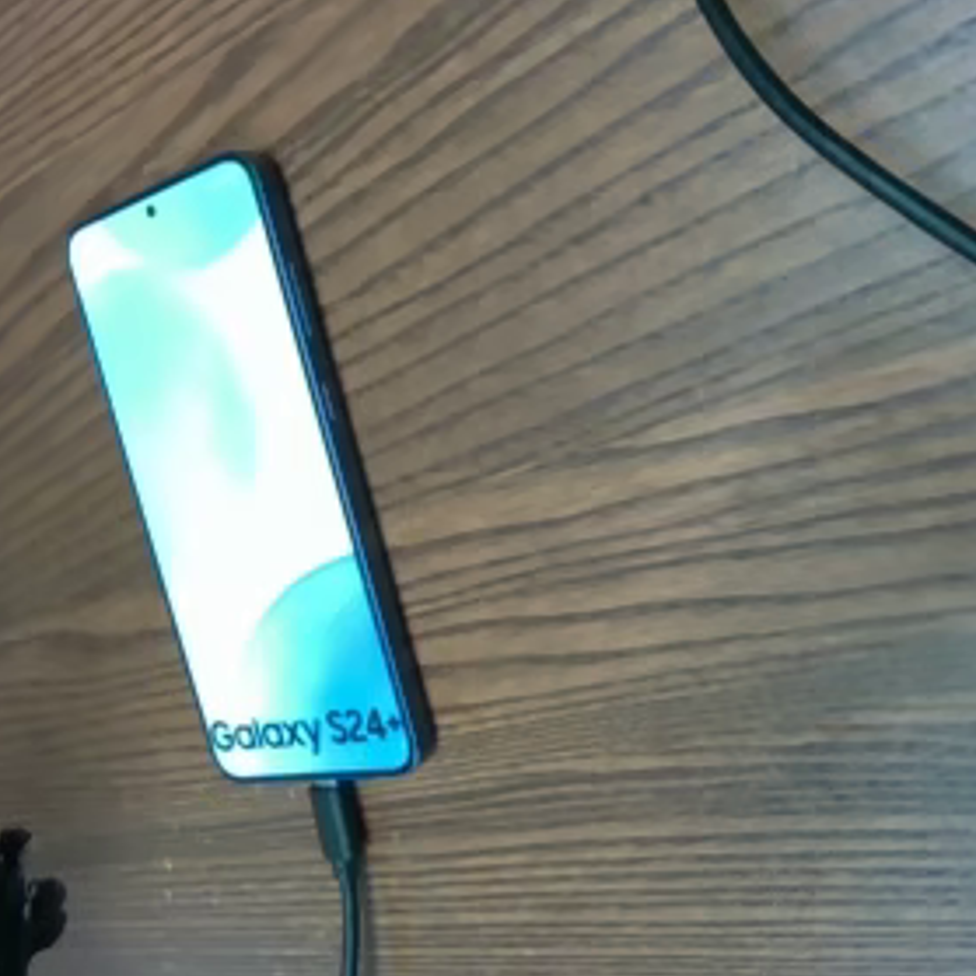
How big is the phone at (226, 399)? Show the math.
Real size: about 15.6 cm
Opposite edges: (165, 188), (335, 776)
Size in the image = sqrt((335 - 165)^2 + (776 - 188)^2) = 612 px
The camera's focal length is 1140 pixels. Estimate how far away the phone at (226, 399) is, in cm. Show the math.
Depth = focal length * real size / size in the image = 1140 * 15.6 / 612 = 29.1 cm
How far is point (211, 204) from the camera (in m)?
0.276
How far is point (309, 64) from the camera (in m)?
0.265
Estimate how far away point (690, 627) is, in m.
0.248
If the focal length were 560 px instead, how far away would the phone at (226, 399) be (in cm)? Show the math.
Depth = focal length * real size / size in the image = 560 * 15.6 / 612 = 14.3 cm
